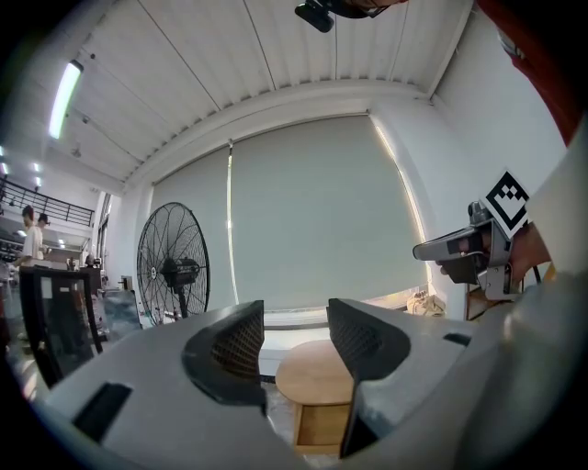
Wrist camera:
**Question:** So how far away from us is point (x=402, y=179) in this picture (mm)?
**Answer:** 1099 millimeters

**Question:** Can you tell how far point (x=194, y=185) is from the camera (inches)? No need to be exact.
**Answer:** 59 inches

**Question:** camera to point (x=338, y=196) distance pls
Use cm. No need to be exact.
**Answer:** 117 centimeters

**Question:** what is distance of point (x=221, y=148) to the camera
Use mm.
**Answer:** 1524 millimeters

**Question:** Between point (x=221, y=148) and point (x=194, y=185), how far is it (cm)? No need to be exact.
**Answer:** 61 centimeters

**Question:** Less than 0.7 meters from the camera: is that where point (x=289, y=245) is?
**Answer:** no

